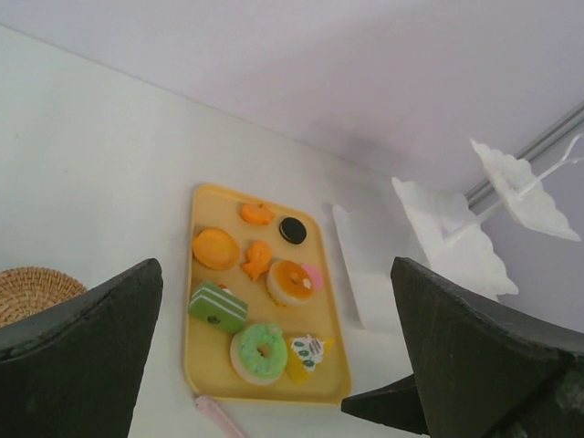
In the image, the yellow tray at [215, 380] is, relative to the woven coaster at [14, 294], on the right.
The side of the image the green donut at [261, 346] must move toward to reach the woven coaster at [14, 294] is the left.
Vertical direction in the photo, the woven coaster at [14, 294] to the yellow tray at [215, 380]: down.
